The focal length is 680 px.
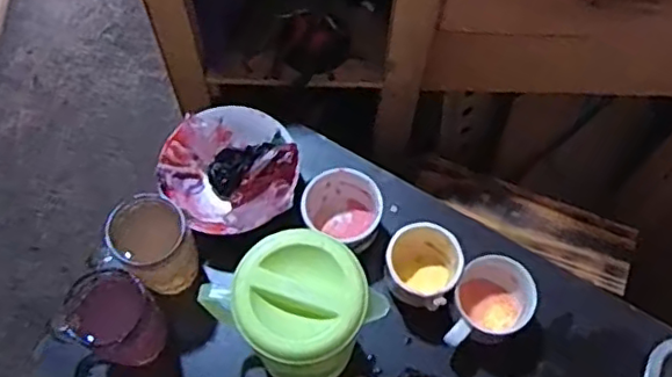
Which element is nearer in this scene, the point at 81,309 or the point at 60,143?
the point at 81,309

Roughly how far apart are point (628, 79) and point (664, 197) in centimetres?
25.3

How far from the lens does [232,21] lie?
88.9 cm

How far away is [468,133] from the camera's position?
106.5 cm

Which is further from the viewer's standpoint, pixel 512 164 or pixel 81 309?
pixel 512 164

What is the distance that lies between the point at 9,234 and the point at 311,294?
128.8cm

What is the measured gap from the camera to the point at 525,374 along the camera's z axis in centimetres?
71.9

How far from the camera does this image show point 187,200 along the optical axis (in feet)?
2.53

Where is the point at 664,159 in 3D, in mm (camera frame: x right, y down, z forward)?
(502, -44, 1042)

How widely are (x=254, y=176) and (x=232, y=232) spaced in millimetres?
67

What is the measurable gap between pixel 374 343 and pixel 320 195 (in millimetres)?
175

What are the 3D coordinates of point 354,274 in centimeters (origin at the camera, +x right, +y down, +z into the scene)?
(1.5, 7.1, 56.0)

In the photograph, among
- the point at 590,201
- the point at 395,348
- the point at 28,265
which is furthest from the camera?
the point at 28,265

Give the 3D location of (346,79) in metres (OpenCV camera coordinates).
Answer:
(0.014, -0.146, 0.904)

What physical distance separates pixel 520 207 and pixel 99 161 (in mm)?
1105

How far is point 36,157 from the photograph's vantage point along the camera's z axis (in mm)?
1637

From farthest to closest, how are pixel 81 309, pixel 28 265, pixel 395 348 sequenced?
1. pixel 28 265
2. pixel 395 348
3. pixel 81 309

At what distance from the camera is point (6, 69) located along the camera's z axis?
1.71m

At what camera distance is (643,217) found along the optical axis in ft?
3.61

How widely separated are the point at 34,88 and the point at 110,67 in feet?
0.64

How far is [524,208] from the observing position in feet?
2.94

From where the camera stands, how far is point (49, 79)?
1.71 metres

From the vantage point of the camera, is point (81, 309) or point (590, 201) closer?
point (81, 309)
